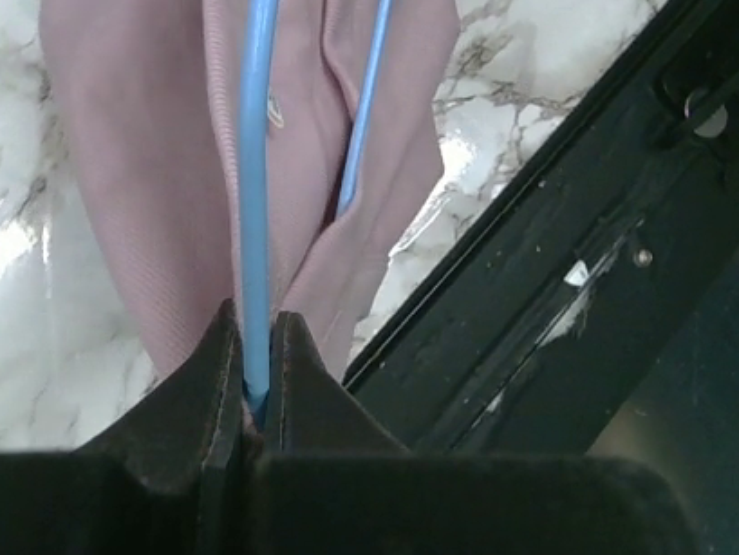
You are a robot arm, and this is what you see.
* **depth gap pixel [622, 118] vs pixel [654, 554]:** 39.5 centimeters
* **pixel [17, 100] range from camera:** 31.4 centimeters
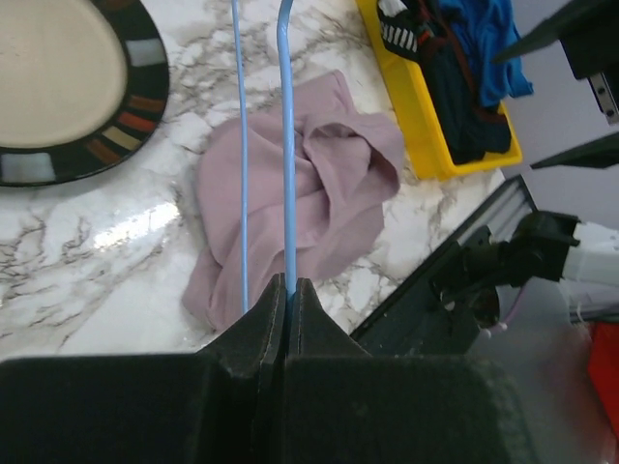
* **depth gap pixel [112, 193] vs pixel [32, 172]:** 5.0 centimeters
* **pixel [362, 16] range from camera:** 56.6 centimeters
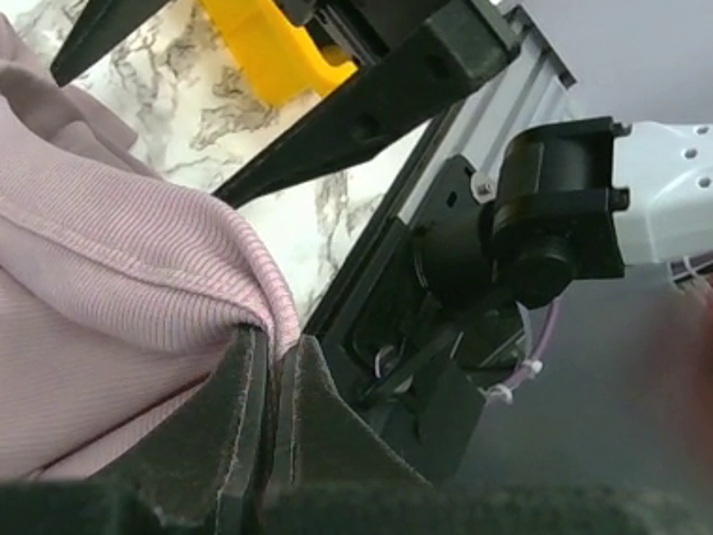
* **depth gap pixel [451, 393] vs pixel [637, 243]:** 10.3 centimeters
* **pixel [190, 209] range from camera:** 15.8 centimeters
